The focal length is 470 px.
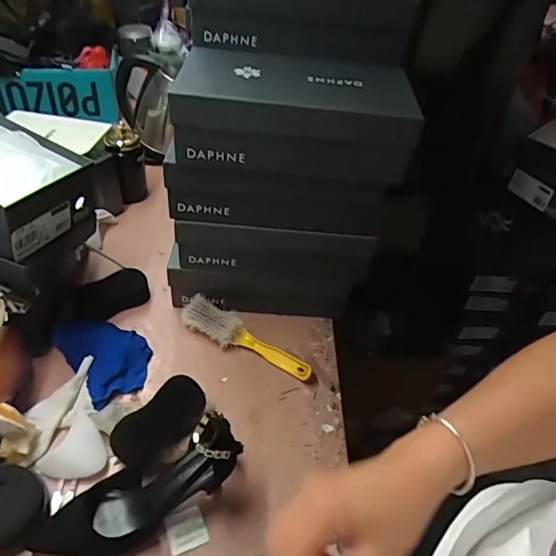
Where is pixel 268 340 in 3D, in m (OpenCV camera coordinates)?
(-0.016, 0.102, 0.769)

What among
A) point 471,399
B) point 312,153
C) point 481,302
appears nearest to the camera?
point 471,399

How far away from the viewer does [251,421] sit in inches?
26.22

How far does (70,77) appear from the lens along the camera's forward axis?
3.644ft

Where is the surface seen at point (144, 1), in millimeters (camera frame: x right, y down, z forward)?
(-368, -763, 1307)

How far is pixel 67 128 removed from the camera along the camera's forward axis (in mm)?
978

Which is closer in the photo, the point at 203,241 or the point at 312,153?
the point at 312,153

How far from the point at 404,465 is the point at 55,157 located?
0.616 metres

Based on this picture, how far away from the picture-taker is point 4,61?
1.057 m

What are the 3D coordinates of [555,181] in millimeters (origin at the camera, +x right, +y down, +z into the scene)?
(577, -200, 986)

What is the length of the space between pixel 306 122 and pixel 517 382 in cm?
36.0

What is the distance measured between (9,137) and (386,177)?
537mm

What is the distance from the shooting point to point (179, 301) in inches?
31.14

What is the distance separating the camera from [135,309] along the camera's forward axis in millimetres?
787

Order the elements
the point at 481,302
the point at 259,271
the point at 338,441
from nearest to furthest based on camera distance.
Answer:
1. the point at 338,441
2. the point at 259,271
3. the point at 481,302

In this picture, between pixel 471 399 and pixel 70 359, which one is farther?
pixel 70 359

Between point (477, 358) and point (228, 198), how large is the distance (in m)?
0.957

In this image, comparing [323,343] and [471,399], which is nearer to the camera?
[471,399]

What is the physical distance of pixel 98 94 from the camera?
1.155 m

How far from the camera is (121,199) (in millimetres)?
955

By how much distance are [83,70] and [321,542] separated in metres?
1.140

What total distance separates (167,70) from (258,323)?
0.564 m

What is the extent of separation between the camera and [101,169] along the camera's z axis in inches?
34.61
